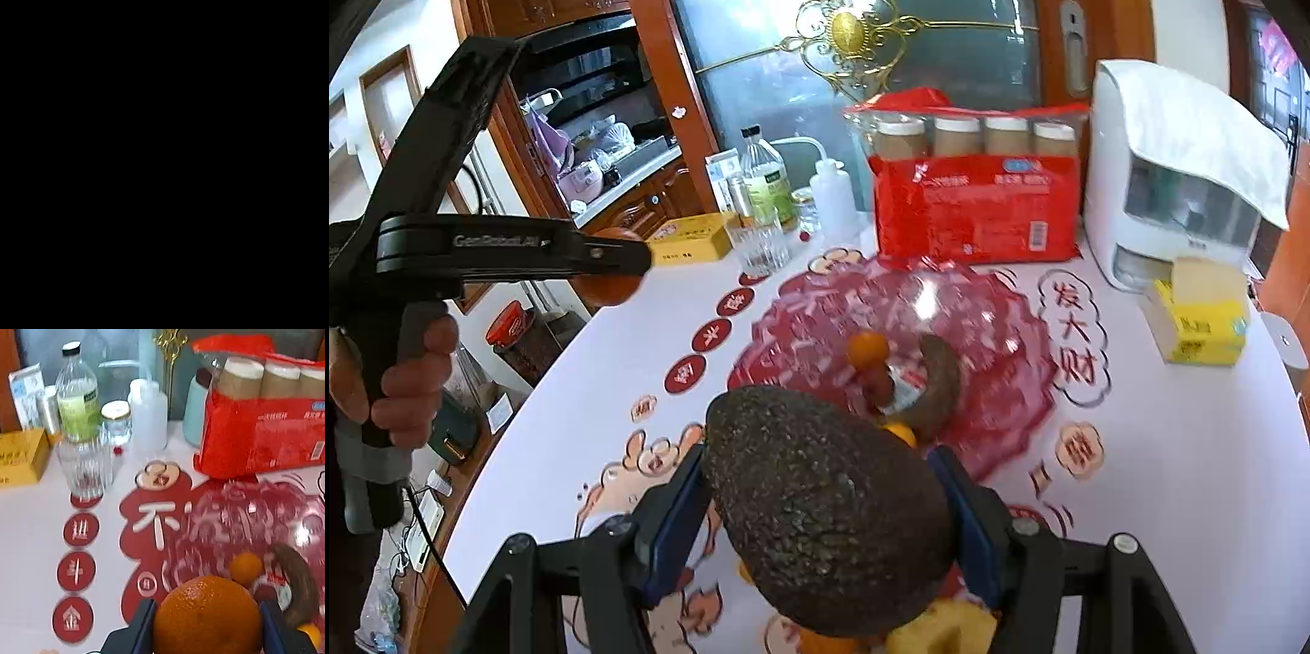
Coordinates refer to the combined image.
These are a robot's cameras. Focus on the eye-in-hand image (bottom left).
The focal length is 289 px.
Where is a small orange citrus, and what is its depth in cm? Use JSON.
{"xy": [246, 566], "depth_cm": 34.6}
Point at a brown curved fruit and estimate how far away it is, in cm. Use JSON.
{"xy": [294, 586], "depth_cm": 35.4}
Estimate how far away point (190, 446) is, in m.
0.52
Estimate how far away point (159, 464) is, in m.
0.48
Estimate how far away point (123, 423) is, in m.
0.47
